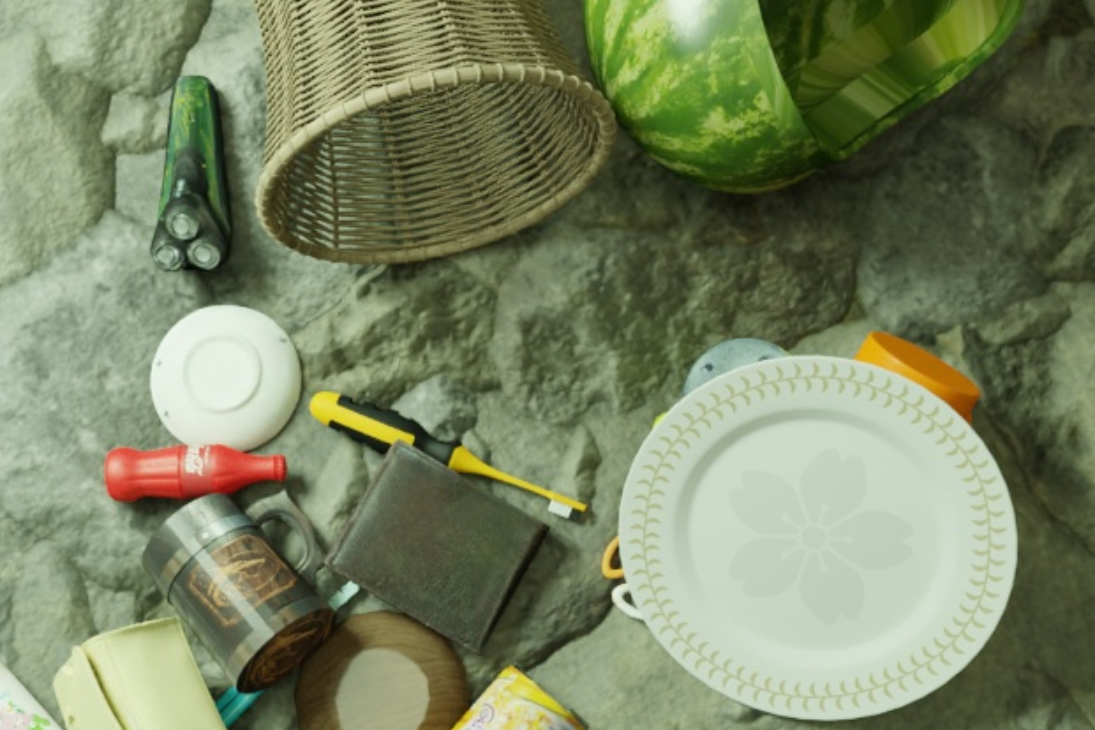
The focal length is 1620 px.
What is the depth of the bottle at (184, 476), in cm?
108.4
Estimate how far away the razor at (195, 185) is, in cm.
109.8
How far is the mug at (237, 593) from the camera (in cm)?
105.3
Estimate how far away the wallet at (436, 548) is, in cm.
106.1
